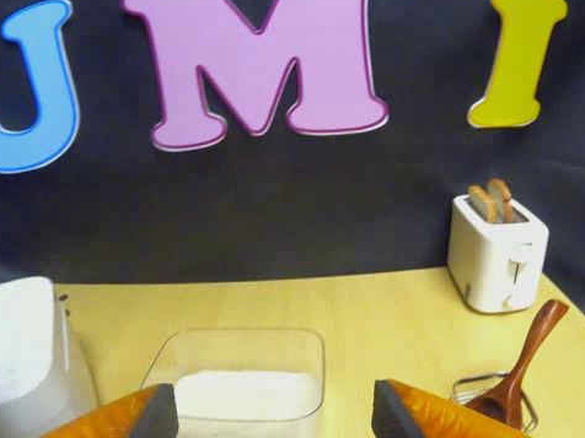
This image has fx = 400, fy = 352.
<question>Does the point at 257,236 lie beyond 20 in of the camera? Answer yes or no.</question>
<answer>yes</answer>
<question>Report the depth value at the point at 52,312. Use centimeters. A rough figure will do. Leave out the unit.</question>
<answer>37</answer>
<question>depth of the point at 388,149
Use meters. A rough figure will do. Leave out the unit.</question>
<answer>0.61</answer>
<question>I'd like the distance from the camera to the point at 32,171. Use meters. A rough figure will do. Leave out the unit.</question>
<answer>0.58</answer>
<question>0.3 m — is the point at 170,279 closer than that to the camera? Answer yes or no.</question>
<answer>no</answer>
